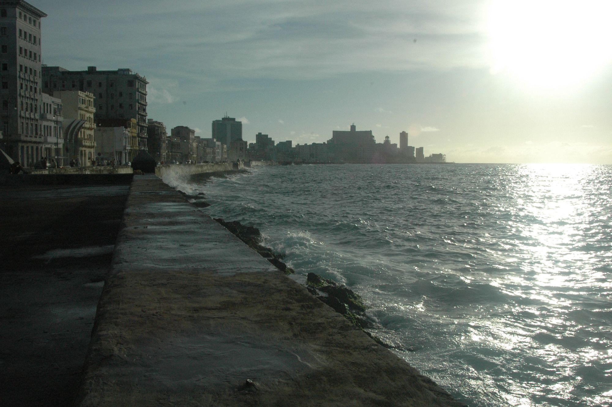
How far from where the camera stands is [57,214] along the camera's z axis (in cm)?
1017

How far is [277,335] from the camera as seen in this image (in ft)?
7.77

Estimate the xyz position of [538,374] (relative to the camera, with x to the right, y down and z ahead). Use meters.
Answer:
(2.41, 1.77, 5.09)

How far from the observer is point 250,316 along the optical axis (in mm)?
2637

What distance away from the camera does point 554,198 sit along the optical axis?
36.4 m

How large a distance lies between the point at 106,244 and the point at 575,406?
231 inches

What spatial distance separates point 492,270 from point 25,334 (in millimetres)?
8837

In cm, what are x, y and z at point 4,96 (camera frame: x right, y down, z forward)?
(-3334, -1183, 5425)

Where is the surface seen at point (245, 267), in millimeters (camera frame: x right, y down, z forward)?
(-467, 495, 3768)

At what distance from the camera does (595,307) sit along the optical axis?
7.56m

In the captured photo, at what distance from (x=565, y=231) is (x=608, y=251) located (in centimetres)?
458

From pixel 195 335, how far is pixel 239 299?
1.89ft

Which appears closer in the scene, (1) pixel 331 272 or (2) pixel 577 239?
(1) pixel 331 272

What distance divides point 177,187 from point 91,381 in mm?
32443

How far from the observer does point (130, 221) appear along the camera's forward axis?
6.49 m

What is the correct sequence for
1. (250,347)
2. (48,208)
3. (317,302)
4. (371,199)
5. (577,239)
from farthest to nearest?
(371,199) → (577,239) → (48,208) → (317,302) → (250,347)

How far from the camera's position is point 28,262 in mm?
5508

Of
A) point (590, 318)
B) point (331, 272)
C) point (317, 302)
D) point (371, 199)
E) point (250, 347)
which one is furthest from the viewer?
point (371, 199)

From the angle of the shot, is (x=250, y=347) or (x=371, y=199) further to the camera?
(x=371, y=199)

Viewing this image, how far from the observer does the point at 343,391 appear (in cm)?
184

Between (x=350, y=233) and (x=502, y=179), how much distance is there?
6898 centimetres

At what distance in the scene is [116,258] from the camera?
13.4ft

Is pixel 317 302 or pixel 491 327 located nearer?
pixel 317 302
